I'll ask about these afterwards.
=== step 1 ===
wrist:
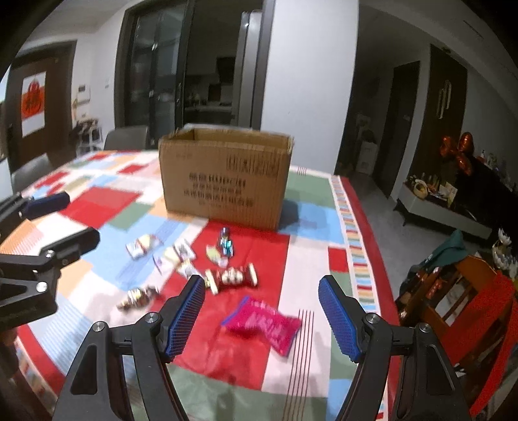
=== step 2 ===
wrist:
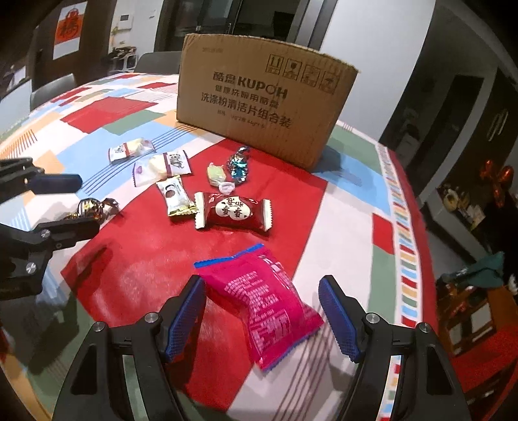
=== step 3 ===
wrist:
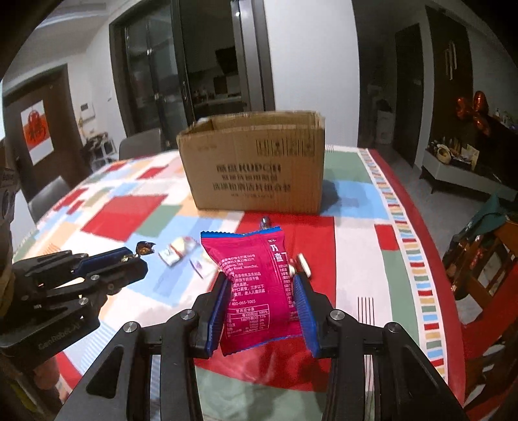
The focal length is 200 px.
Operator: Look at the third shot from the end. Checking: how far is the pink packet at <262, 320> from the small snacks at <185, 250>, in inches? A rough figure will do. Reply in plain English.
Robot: Estimated: 7 in.
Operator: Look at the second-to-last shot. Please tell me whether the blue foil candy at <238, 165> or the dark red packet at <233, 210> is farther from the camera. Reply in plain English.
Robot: The blue foil candy.
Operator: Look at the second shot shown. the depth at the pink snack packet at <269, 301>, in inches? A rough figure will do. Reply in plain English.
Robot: About 4 in.
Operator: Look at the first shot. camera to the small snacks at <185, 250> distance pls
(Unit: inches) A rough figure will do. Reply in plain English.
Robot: 12 in or so.
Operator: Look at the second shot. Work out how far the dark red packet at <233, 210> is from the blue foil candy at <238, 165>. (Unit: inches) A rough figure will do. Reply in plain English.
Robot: 3 in or so.
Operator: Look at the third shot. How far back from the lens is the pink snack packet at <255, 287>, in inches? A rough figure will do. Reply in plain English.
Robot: 4 in or so.
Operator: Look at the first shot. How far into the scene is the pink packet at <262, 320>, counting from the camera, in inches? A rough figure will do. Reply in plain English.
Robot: The camera is 8 in from the pink packet at <262, 320>.
